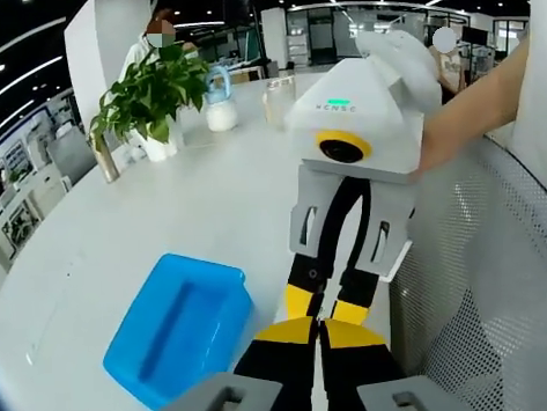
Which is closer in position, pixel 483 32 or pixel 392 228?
pixel 392 228

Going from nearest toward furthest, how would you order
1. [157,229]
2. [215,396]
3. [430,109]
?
1. [215,396]
2. [430,109]
3. [157,229]

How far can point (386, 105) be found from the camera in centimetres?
8.9

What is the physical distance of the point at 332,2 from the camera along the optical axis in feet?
13.20

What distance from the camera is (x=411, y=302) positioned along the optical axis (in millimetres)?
216

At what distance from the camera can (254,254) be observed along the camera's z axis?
1.056 ft

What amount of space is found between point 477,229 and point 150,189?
2.089 ft

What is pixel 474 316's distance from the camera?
138 millimetres

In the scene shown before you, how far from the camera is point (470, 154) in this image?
19.1 cm

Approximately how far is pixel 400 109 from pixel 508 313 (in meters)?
0.18

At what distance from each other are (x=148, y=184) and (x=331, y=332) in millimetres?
612

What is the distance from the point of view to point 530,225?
0.11 metres

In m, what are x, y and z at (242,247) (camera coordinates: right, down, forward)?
(-0.045, 0.058, 0.338)

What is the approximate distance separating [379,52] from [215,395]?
149 millimetres

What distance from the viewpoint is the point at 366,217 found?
0.15m

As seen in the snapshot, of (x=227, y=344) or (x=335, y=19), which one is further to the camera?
(x=335, y=19)

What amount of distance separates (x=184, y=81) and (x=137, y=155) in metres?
0.36

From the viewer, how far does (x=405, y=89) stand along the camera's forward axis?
0.310 feet

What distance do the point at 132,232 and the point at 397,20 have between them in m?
6.07

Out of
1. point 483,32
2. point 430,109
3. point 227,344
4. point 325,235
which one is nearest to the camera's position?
point 430,109

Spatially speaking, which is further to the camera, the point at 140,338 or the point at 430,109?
the point at 140,338

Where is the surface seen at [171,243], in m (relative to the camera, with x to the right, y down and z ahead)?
(-0.171, 0.062, 0.377)

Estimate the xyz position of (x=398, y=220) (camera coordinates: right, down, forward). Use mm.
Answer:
(75, 10, 133)
